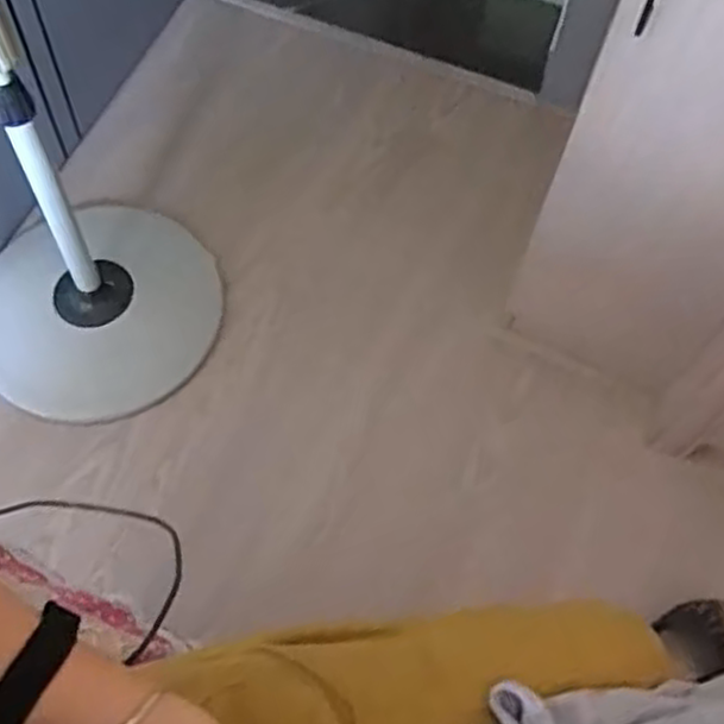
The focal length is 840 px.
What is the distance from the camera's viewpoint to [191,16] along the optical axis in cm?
157.2

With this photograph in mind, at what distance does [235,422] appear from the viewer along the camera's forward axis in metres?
1.217

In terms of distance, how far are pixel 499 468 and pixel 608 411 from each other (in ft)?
0.581

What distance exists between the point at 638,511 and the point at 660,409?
0.508ft

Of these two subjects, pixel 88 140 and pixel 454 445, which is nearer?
pixel 454 445

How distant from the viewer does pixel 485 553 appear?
116.6 centimetres

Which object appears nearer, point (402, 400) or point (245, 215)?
point (402, 400)

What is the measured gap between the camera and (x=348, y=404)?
124.2 centimetres

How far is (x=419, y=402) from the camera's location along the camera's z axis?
1248 mm

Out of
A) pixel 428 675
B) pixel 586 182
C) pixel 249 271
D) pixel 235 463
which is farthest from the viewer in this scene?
pixel 249 271

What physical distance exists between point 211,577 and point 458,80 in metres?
0.996

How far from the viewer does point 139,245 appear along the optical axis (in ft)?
4.246

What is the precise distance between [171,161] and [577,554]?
91.0 centimetres

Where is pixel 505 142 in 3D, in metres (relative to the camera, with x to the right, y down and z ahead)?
(0.245, -0.387, 1.462)

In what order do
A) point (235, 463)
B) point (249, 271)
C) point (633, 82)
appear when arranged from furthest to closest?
point (249, 271)
point (235, 463)
point (633, 82)

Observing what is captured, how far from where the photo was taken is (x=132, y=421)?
1.217 m

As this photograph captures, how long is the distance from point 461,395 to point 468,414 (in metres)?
0.030

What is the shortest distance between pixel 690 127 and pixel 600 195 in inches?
5.29

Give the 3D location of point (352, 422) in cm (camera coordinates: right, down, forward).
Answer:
(-1.8, 8.3, 123.2)

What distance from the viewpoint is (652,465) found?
3.912ft

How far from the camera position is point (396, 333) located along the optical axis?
4.268 feet

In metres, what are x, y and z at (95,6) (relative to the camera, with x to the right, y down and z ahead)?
(-0.545, -0.728, 1.634)

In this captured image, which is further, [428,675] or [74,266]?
[74,266]
